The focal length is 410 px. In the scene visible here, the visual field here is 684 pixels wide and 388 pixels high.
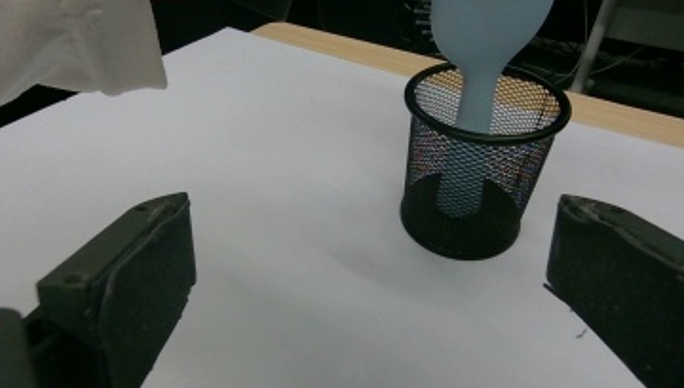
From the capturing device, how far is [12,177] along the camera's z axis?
34.8 centimetres

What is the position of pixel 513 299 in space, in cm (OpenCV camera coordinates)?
(10.1, 6.2, 24.6)

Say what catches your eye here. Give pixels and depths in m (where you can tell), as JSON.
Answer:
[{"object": "mesh cup", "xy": [483, 174]}, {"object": "white sleeve", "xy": [37, 35]}, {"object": "brush handle", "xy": [474, 101], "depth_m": 0.233}]

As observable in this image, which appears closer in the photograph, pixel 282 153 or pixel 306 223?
pixel 306 223

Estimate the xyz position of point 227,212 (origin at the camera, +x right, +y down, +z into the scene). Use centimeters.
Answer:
(-8.7, 1.4, 31.0)

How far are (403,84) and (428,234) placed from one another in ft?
0.734

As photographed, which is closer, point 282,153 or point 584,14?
point 282,153

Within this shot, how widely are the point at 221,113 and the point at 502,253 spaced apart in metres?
0.295

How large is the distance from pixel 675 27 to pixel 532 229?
148.7 cm

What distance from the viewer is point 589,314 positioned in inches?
3.17

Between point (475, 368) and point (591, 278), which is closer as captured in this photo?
point (591, 278)

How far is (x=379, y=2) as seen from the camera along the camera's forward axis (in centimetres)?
144.4

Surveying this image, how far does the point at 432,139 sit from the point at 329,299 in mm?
112

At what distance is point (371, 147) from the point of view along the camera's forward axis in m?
0.363

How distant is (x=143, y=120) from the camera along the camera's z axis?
1.339ft

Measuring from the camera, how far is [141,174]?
0.346m

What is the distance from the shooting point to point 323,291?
0.837 feet

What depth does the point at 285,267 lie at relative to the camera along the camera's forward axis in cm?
27.0
